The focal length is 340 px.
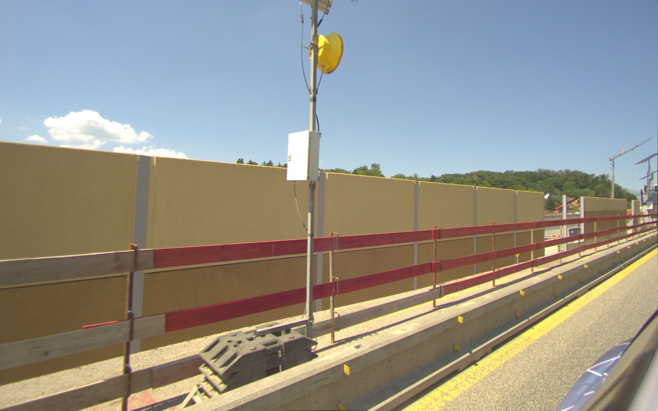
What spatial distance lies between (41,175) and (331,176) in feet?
23.3

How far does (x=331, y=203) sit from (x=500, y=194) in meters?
12.2

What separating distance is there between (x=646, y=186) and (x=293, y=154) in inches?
1639

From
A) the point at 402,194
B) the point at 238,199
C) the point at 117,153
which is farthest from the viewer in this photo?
the point at 402,194

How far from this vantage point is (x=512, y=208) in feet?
64.3

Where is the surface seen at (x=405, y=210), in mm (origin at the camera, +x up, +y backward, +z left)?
(-316, -13265, -3175)

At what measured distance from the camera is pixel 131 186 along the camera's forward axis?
23.7ft

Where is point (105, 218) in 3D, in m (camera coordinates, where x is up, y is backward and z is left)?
(-0.33, -6.90, 4.44)

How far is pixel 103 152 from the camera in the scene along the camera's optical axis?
6.90 metres

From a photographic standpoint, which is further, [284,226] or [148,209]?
[284,226]

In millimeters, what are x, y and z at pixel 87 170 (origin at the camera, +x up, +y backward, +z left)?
(585, -6728, 4682)

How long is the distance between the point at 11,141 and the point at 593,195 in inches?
1542

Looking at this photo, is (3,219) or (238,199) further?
(238,199)

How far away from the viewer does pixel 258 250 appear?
9096 mm

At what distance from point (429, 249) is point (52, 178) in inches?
492

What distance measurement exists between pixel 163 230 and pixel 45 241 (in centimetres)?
206

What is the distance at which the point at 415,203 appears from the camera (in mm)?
13724

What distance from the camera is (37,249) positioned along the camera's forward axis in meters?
6.20

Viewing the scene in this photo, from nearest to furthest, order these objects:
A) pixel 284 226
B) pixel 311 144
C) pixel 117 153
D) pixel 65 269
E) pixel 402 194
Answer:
pixel 311 144, pixel 65 269, pixel 117 153, pixel 284 226, pixel 402 194

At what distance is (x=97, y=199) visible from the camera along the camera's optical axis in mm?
6820

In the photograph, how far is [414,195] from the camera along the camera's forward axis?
13.6m

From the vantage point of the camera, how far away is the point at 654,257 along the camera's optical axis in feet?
32.7

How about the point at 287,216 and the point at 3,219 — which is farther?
the point at 287,216
